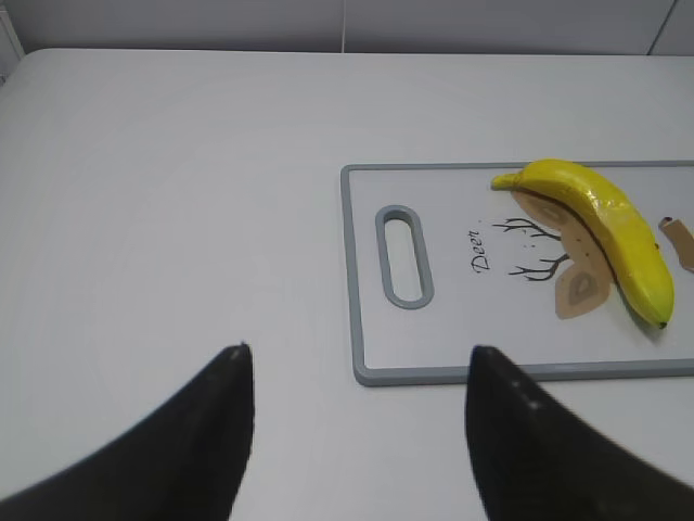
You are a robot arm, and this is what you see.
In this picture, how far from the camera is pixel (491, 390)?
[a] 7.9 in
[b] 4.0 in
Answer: b
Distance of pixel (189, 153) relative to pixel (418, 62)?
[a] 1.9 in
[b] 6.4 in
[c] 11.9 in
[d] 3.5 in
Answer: c
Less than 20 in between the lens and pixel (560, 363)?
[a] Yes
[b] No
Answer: a
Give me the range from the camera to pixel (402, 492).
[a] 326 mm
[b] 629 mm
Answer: a
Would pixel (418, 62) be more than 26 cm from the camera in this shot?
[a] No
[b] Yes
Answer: b
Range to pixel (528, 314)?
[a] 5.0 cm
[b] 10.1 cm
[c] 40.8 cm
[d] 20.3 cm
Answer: c
